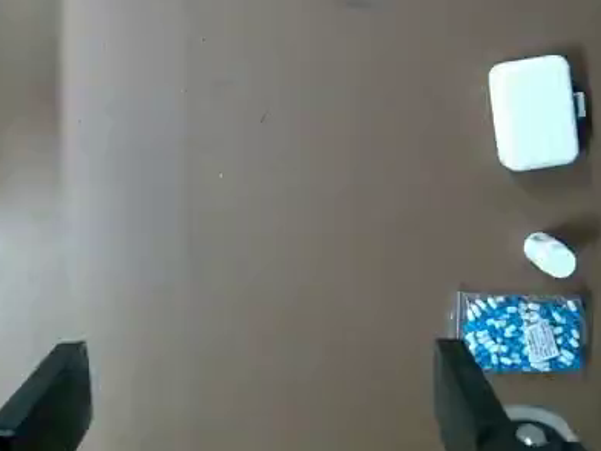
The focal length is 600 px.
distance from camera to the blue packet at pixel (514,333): 0.625 m
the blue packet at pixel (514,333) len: 0.136 m
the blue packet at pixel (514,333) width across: 0.082 m
